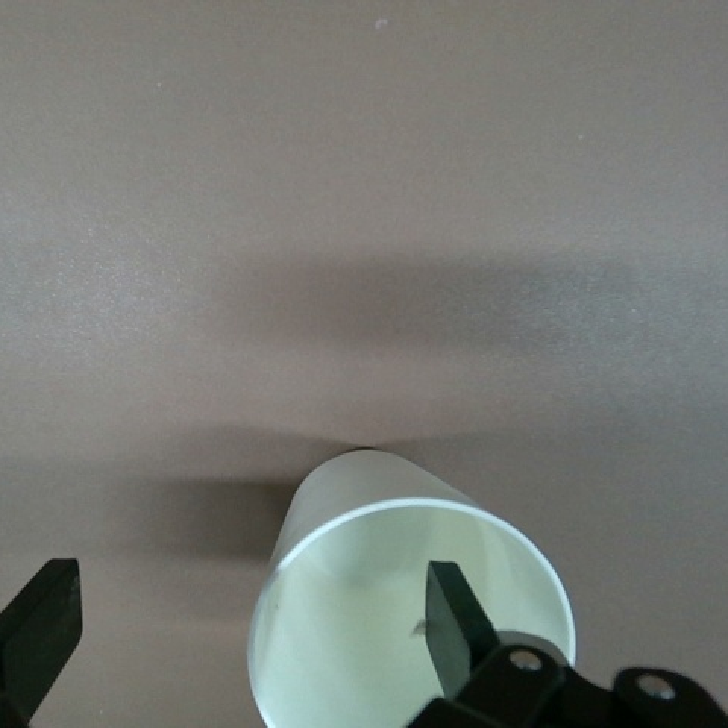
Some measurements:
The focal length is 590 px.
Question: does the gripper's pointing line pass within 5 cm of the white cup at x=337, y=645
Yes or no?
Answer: yes

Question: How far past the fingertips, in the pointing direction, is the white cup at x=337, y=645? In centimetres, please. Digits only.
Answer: 2

